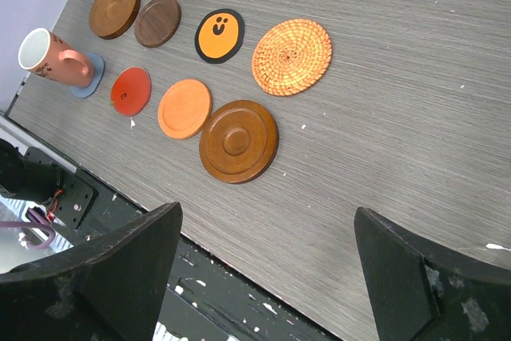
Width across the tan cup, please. 63 millimetres
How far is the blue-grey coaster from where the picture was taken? 551 millimetres
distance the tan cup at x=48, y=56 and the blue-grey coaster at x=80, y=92 91 millimetres
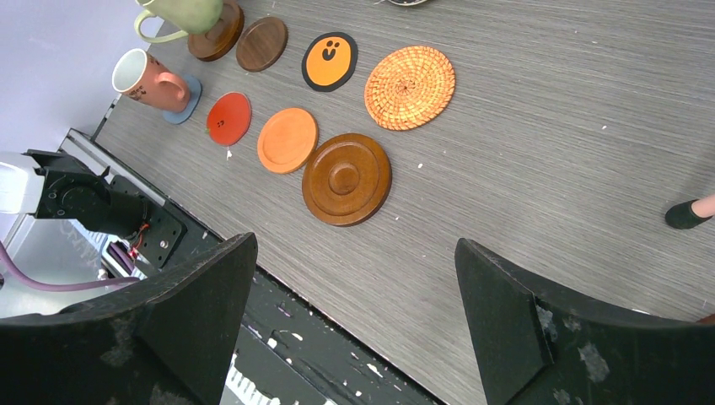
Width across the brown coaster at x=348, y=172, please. 107 millimetres
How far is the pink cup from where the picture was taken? 492 millimetres
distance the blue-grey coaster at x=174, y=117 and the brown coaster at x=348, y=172 338 millimetres
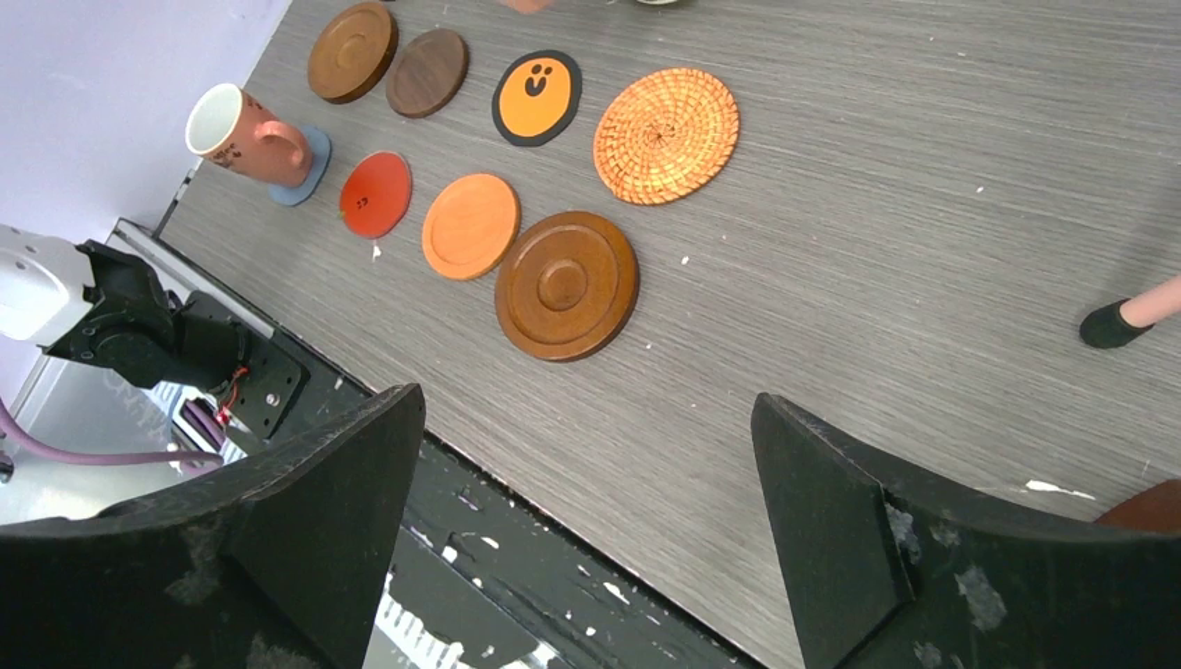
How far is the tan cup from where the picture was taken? 502 millimetres
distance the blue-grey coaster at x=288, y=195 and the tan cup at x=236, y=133 90 millimetres
